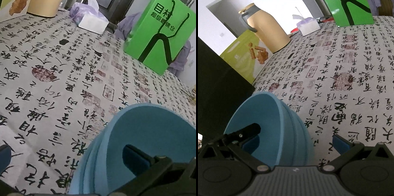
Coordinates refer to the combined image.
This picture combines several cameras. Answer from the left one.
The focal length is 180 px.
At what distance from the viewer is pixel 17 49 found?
1.029 ft

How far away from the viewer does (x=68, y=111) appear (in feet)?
0.878

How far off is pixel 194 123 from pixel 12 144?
1.817 ft

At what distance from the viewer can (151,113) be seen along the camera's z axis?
7.06 inches

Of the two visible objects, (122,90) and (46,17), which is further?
(46,17)

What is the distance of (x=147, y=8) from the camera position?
57.1 centimetres

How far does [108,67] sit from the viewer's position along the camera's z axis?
45.4 centimetres

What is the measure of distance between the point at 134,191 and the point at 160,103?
0.436 m

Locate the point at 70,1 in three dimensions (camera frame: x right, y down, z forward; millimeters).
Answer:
(-561, -2233, 3606)

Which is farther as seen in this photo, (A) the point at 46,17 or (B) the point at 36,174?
(A) the point at 46,17

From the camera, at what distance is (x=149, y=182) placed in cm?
7.4

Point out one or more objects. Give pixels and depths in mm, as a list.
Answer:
- blue bowl (151, 134): 190 mm
- bare worktop (22, 78): 266 mm

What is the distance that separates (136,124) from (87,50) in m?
0.335

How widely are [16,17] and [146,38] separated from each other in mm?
441

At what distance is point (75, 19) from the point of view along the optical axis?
60.0 cm

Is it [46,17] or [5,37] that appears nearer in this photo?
[5,37]

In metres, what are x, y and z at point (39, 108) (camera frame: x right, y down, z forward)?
(-0.083, 0.015, 0.241)

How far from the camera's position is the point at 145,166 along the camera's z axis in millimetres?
111
